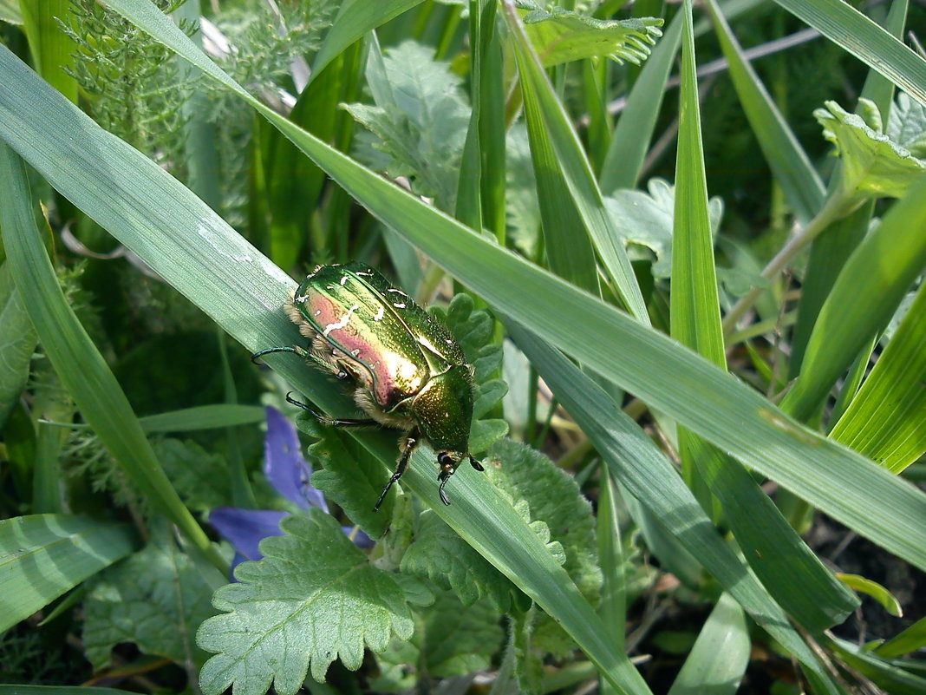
camera-to-long green grass blade located at (641, 114) distance (cm) = 10.4
lens-to-violet flower distance (cm) = 9.6
the violet flower located at (283, 482) to the iridescent beetle shell located at (389, 360) straight line (cm) = 2.3
the surface at (74, 2) / the purple flower petal located at (289, 463) distance (cm) = 4.4
range the fuzzy green leaf located at (414, 121) to the long green grass blade located at (641, 114) (cm) = 2.3
the serrated green leaf located at (558, 519) depth (cm) = 8.4
estimated depth of the purple flower petal located at (289, 463) (cm) = 9.6
